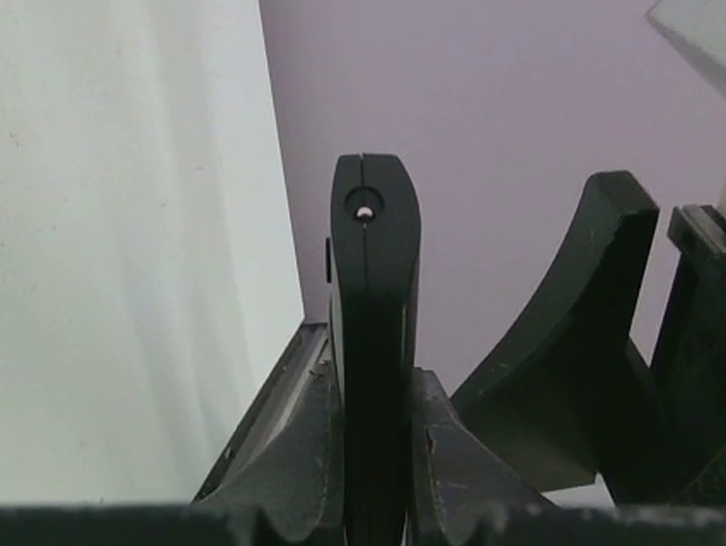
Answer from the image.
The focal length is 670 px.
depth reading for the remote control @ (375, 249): 91 mm
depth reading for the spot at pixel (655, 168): 656 mm
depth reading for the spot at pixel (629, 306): 168 mm
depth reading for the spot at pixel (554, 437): 189 mm
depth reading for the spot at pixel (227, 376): 440 mm
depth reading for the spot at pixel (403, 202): 94 mm
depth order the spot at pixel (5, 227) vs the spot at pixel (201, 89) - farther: The spot at pixel (201, 89)
